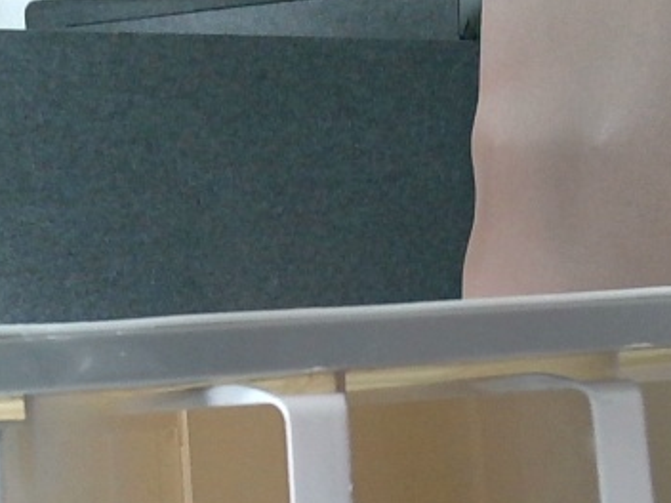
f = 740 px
Question: Can you tell how far the thin white upright handle strip seen at column 321, row 500 is from the camera? No need to be exact. Reply in plain English. It may not be in the frame, in which case answer 'None'.
Answer: The depth is 14 cm.

Question: closer to camera: the surface at column 582, row 23 or the surface at column 483, row 20? Reply in plain English.
Answer: That's the surface at column 582, row 23.

